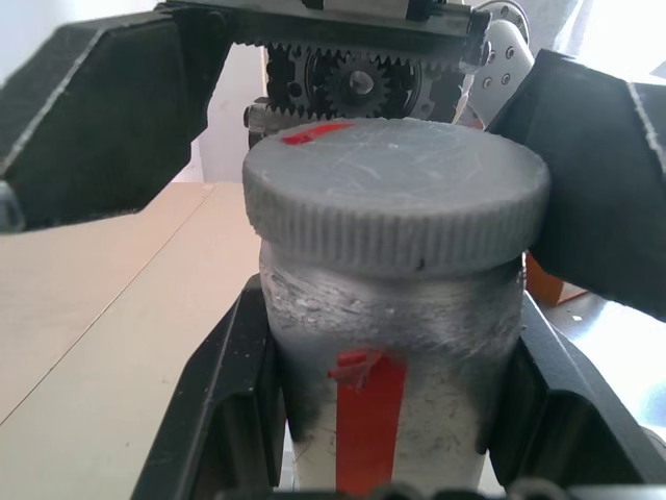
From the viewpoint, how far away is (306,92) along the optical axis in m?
0.102

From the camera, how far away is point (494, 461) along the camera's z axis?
0.241 feet

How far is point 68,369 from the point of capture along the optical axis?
303mm

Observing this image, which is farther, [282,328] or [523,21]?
[523,21]

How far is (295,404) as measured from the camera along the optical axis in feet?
0.231

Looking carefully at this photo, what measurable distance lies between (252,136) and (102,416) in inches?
9.67

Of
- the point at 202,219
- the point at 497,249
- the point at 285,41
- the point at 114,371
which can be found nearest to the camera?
the point at 497,249

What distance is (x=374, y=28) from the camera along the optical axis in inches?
3.49

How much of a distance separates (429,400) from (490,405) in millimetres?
13

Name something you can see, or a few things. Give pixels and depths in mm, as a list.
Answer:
- jar (386, 367): 59 mm

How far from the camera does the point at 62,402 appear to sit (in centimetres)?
27.4

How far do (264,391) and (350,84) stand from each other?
7.5 cm

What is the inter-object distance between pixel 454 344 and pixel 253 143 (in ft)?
0.244

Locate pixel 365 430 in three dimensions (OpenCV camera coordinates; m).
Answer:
(0.005, 0.028, 0.065)

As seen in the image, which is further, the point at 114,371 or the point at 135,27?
the point at 114,371

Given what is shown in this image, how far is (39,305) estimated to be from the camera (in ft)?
1.214

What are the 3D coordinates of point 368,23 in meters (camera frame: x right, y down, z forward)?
(0.008, -0.049, 0.088)

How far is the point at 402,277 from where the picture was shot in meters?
0.053
